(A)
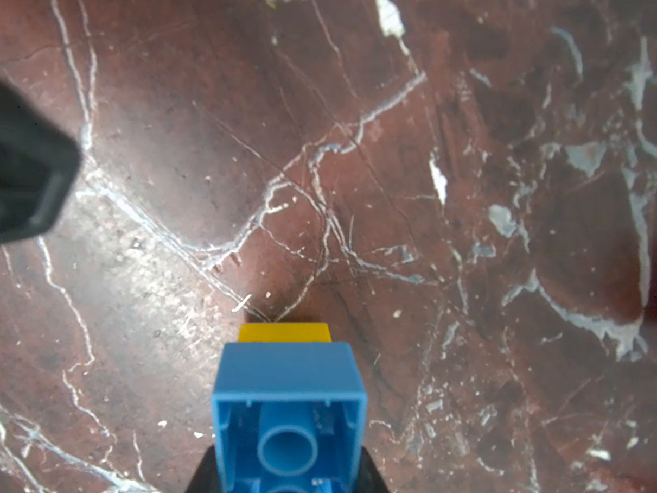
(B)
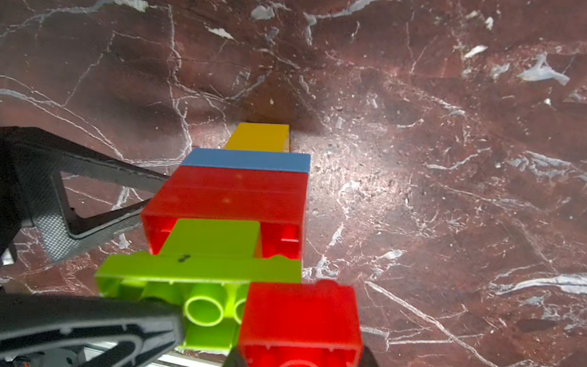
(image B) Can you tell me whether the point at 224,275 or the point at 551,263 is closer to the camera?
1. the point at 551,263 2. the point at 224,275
2.

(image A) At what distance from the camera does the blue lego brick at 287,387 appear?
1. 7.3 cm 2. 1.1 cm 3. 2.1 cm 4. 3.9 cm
1.

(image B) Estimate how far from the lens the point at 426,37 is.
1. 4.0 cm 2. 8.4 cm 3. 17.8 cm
3.

